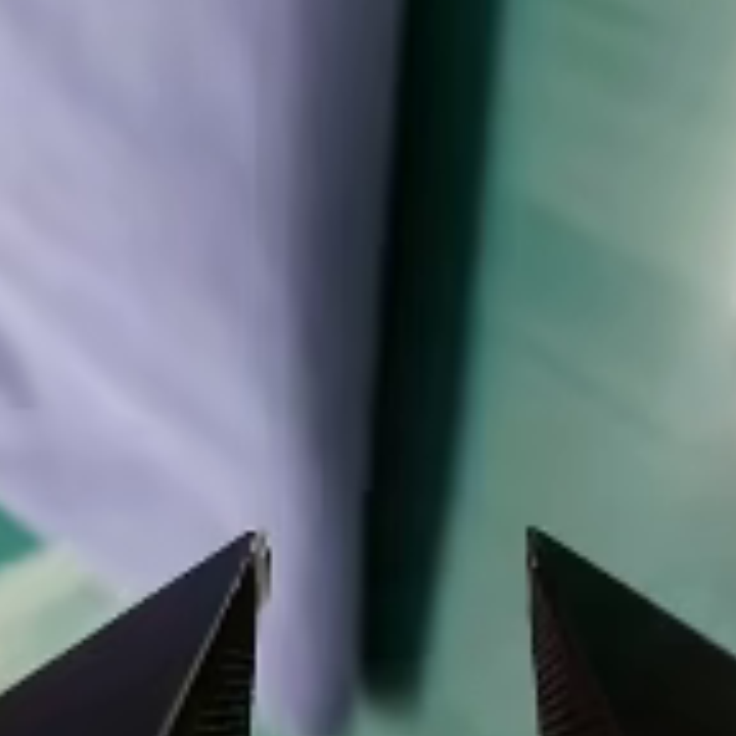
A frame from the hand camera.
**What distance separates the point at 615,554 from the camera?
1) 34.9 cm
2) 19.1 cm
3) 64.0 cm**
2

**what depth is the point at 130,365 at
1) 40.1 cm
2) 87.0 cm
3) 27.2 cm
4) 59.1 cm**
3

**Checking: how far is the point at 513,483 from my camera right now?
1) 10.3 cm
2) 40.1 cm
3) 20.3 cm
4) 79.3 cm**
3

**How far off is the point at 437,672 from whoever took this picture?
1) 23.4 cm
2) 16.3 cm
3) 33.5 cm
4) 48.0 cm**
1

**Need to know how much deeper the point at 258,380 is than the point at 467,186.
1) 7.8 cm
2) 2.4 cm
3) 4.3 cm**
3

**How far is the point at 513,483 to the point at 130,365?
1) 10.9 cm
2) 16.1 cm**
1

